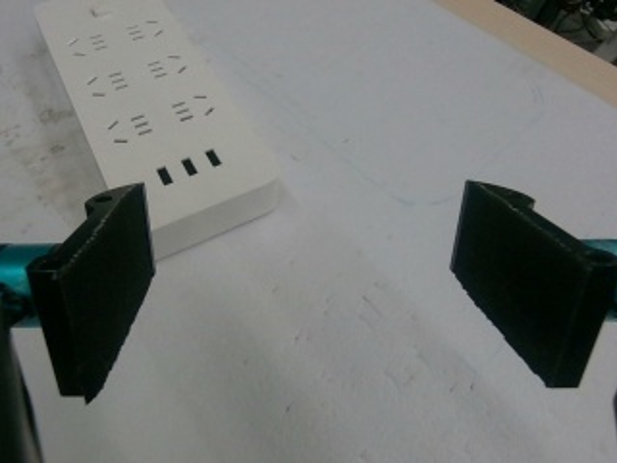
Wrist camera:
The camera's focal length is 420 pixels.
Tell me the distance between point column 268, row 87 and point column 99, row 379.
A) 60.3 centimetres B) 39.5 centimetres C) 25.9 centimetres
C
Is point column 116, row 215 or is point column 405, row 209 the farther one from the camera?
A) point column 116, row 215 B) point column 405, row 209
B
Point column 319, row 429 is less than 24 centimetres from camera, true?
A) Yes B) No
A
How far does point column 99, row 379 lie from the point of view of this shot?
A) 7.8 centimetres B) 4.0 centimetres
A
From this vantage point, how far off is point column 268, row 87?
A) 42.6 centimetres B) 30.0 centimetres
B
